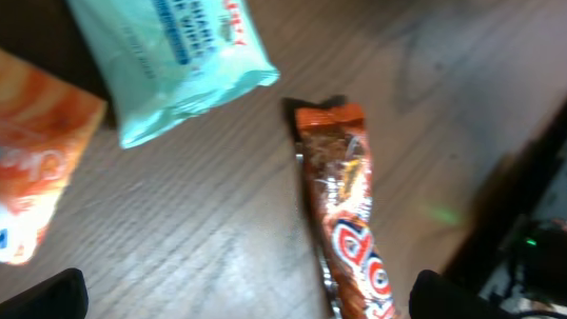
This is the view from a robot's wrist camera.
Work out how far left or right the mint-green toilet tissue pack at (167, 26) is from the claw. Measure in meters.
left 0.031m
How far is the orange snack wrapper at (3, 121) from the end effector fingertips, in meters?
approx. 0.098m
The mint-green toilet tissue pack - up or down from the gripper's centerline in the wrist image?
up
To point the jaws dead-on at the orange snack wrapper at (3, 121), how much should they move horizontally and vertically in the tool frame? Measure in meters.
left 0.082m; up 0.035m
